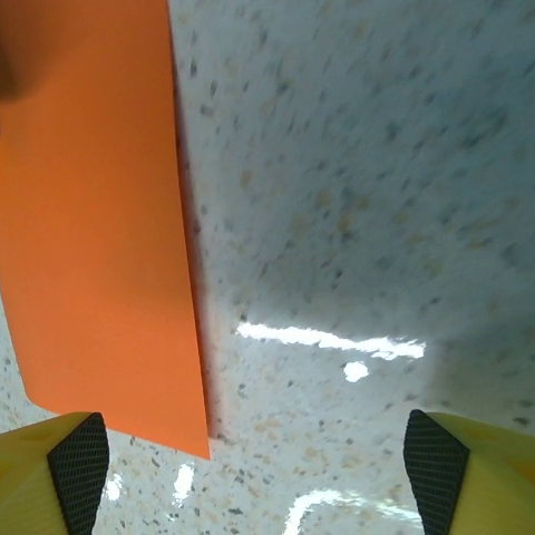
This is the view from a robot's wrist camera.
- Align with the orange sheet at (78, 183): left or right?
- left
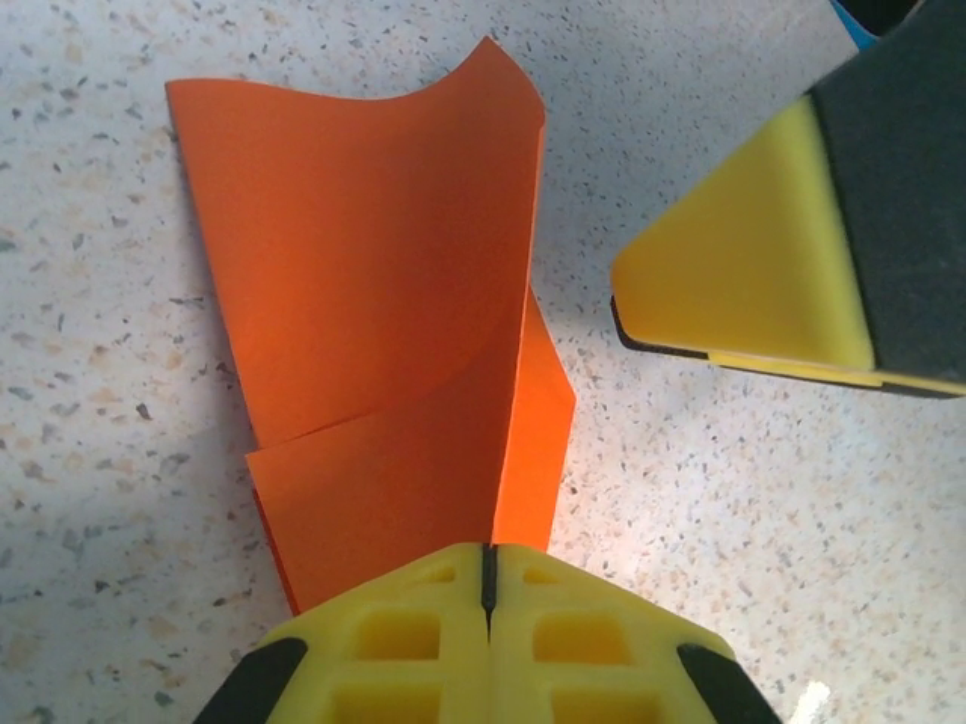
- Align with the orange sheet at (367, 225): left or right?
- left
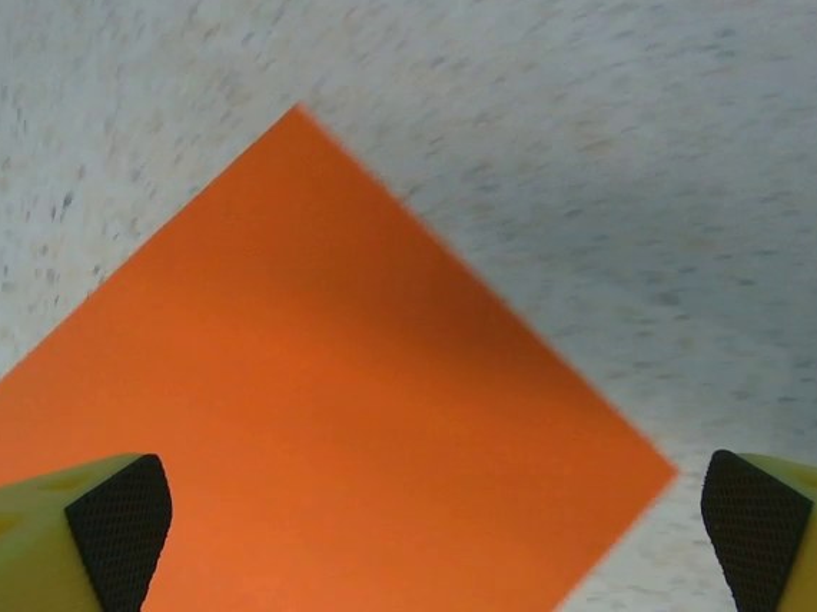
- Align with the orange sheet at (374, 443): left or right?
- left
